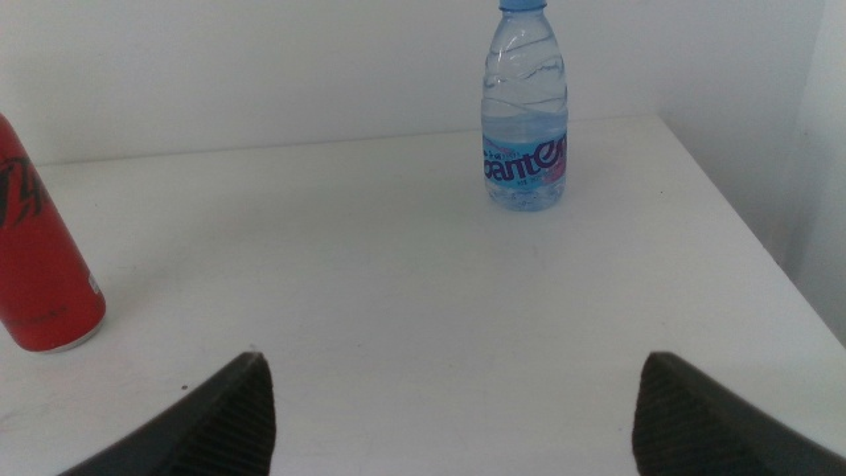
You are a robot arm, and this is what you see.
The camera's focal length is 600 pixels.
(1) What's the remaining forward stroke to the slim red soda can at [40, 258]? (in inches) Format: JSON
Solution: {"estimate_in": 8.8}
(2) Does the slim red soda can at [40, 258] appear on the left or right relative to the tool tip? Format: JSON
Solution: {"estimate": "left"}
